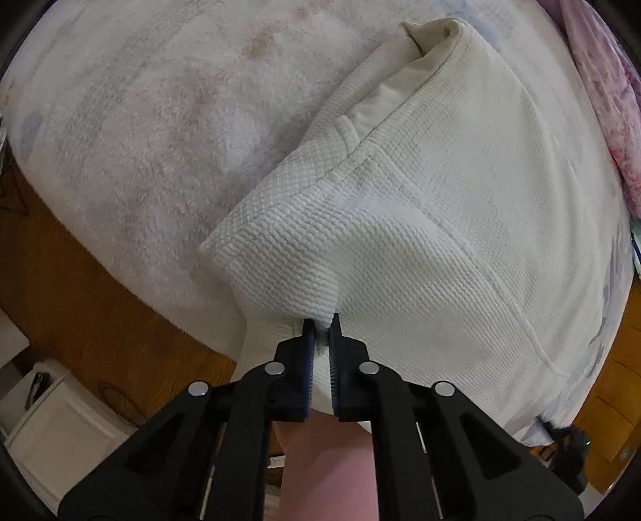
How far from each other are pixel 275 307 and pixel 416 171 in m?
0.094

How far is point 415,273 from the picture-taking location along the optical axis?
11.3 cm

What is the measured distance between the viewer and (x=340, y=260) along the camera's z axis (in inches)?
4.14

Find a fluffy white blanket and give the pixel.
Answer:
[152, 120]

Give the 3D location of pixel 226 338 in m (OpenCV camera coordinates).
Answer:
(-0.055, 0.048, 0.133)

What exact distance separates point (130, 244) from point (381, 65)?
0.590 feet

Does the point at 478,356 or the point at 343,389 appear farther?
the point at 478,356

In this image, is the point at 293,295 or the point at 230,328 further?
the point at 230,328

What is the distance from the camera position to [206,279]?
123 mm

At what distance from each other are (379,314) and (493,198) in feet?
0.352

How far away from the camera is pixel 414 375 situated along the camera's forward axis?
5.22 inches

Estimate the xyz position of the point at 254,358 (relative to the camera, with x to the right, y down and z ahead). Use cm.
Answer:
(-3.3, 5.2, 11.6)

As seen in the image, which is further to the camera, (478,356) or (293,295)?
(478,356)

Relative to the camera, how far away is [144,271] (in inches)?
4.43

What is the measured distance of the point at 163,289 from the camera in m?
0.118

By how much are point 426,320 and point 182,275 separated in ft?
0.442

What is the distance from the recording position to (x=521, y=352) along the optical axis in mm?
139

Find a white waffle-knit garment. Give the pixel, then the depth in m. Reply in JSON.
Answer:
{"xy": [441, 192], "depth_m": 0.117}

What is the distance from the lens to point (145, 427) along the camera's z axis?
45mm

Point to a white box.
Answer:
(52, 421)
